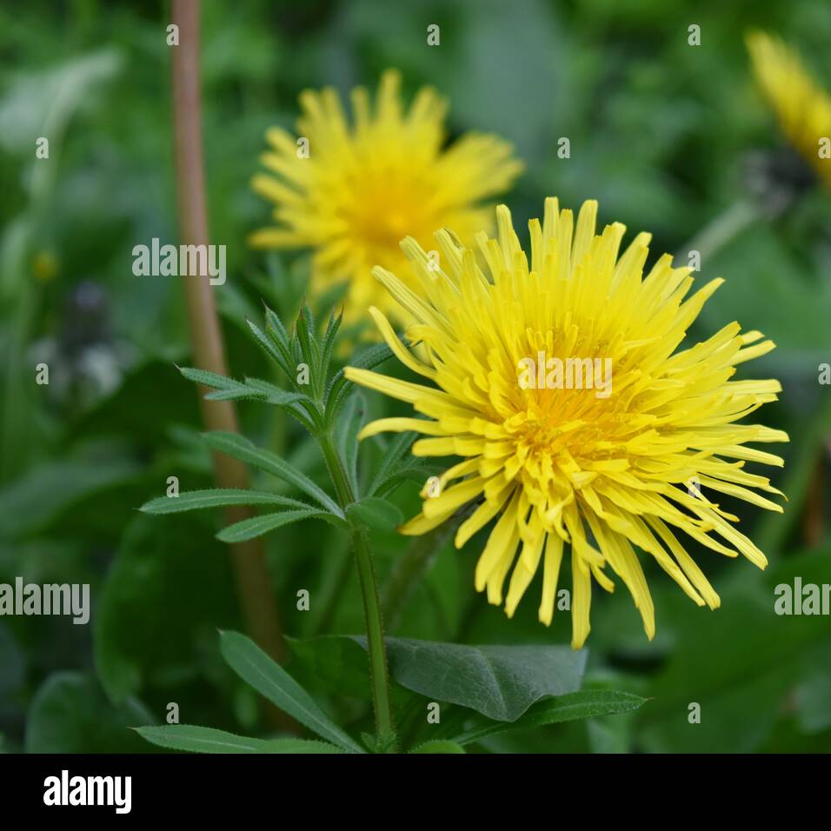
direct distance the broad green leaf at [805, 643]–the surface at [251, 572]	7.0 cm.
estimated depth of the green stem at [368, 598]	15.0 cm.
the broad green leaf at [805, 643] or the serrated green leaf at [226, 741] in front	The serrated green leaf.
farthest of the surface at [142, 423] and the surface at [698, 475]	The surface at [142, 423].
